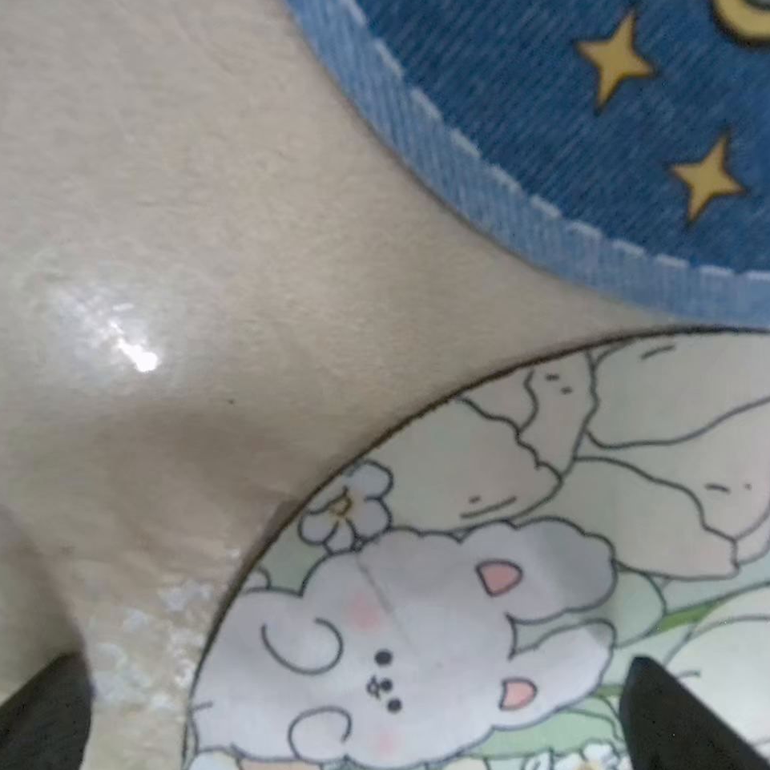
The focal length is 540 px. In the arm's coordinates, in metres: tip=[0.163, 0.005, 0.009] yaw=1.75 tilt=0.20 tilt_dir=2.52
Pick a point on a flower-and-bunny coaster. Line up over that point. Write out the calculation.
Flower-and-bunny coaster: pixel (622, 595)
Where the gripper would land: (376, 687)
Error right in the picture ~ 0.043 m
Error up in the picture ~ 0.015 m
Picture right, in the arm's axes = (cos(yaw), sin(yaw)) = (cos(1.75), sin(1.75)) = (-0.178, 0.984)
Picture up, in the arm's axes = (-sin(yaw), cos(yaw)) = (-0.984, -0.178)
Move = error right * picture right + error up * picture up = 0.043 * (-0.178, 0.984) + 0.015 * (-0.984, -0.178) = (-0.022, 0.040) m
New position = tip + move = (0.163, 0.005) + (-0.022, 0.040) = (0.141, 0.045) m
Distance to move = sqrt((-0.022)**2 + 0.040**2) = 0.046 m
Lined up before the move (within 0.02 m)? 0.046 >= 0.02, so no
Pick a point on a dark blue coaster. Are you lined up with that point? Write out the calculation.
Dark blue coaster: pixel (747, 122)
Where the gripper would land: (376, 687)
Error right in the picture ~ 0.046 m
Error up in the picture ~ 0.085 m
Picture right, in the arm's axes = (cos(yaw), sin(yaw)) = (cos(1.75), sin(1.75)) = (-0.178, 0.984)
Picture up, in the arm's axes = (-sin(yaw), cos(yaw)) = (-0.984, -0.178)
Move = error right * picture right + error up * picture up = 0.046 * (-0.178, 0.984) + 0.085 * (-0.984, -0.178) = (-0.092, 0.030) m
New position = tip + move = (0.163, 0.005) + (-0.092, 0.030) = (0.071, 0.035) m
Distance to move = sqrt((-0.092)**2 + 0.030**2) = 0.097 m
Lined up (within 0.02 m)? 0.097 >= 0.02, so no
